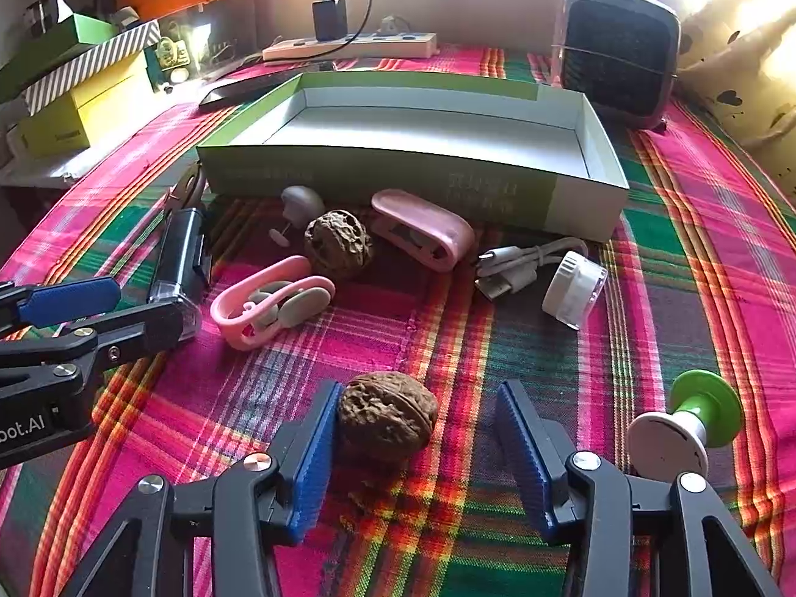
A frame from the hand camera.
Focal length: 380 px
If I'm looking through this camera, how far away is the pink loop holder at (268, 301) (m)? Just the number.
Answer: 0.134
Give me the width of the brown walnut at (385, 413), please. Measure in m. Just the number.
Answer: 0.028
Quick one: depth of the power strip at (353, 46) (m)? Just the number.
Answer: 0.429
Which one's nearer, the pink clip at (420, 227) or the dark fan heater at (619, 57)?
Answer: pink clip
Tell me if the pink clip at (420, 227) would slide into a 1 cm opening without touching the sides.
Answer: no
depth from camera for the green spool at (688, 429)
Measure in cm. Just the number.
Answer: 8.2
